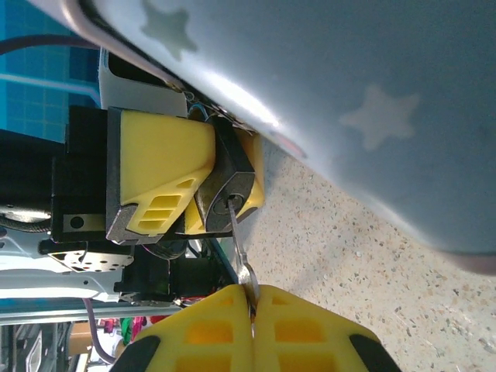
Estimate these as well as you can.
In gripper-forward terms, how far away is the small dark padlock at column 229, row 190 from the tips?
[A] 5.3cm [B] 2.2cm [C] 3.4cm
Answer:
[B] 2.2cm
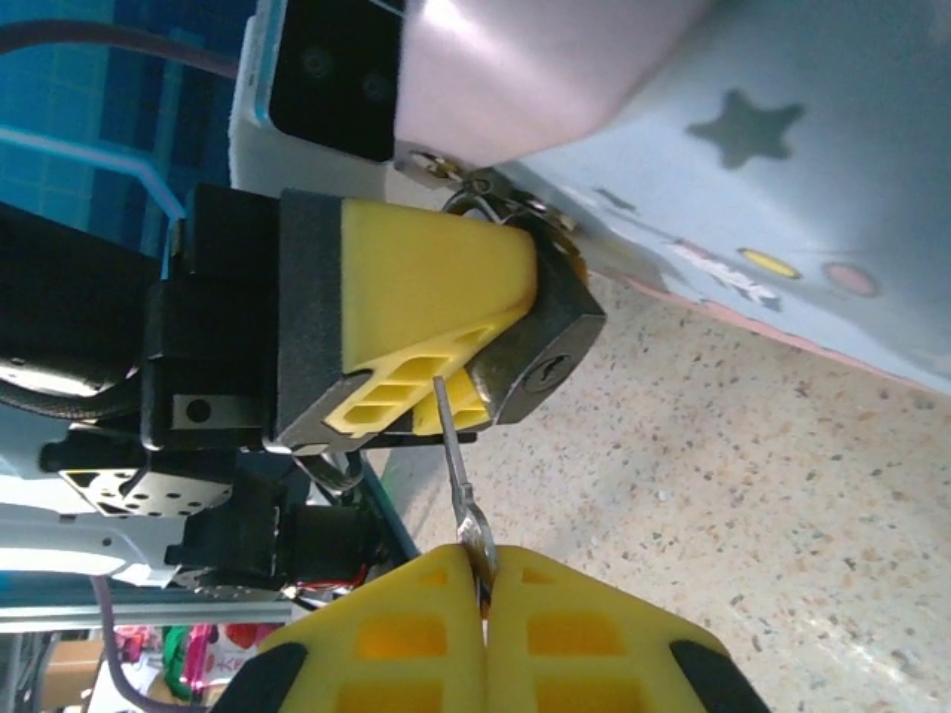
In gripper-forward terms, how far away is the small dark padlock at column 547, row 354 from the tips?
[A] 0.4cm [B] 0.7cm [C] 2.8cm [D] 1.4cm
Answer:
[C] 2.8cm
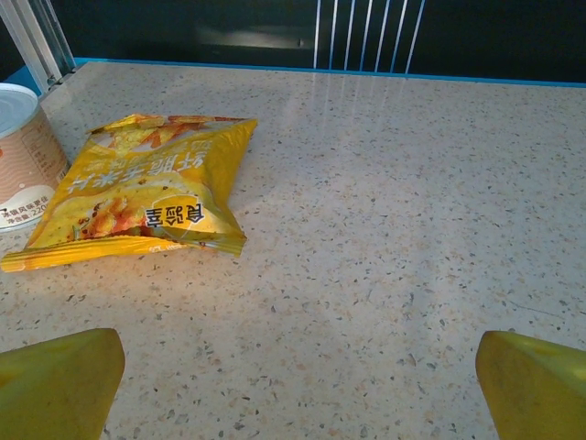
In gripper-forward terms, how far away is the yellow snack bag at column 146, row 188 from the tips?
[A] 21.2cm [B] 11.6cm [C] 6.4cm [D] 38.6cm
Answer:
[B] 11.6cm
